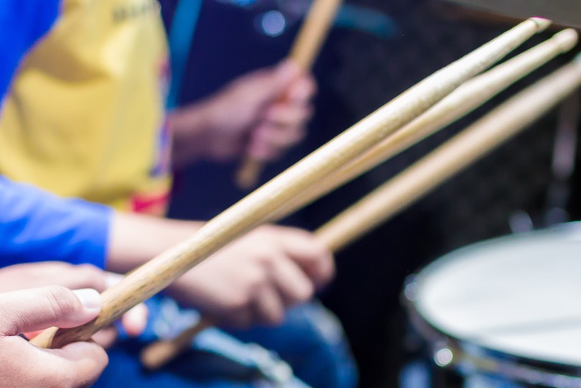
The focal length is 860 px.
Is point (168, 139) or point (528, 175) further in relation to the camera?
point (528, 175)

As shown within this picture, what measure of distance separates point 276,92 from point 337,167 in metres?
0.53

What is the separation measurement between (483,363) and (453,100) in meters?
0.36

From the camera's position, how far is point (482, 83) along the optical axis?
594mm

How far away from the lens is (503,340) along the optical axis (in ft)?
2.98

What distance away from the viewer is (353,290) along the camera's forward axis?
4.26 ft

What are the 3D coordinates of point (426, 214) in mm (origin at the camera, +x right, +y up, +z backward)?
(229, -36, -1453)

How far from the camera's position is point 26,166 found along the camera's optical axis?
637 millimetres

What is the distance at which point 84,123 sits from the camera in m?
0.68

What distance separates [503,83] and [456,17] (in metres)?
0.58

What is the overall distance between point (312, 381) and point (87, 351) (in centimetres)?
56

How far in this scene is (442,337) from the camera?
88 cm

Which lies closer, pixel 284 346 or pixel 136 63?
pixel 136 63

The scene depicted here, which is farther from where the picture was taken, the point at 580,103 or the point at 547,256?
the point at 580,103

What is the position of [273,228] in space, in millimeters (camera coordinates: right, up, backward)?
(-14, -29, -708)

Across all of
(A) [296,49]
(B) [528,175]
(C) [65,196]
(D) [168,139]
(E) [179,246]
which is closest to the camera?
(E) [179,246]

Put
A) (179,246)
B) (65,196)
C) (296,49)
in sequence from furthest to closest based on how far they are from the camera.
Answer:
1. (296,49)
2. (65,196)
3. (179,246)

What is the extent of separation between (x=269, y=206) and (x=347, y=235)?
217 mm

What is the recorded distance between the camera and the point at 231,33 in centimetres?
104

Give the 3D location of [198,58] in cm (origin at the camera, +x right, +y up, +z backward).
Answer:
(-11, 16, -101)

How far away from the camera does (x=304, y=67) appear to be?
1.04 meters

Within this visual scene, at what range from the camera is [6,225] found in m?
0.56

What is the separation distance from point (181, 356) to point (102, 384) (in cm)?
8
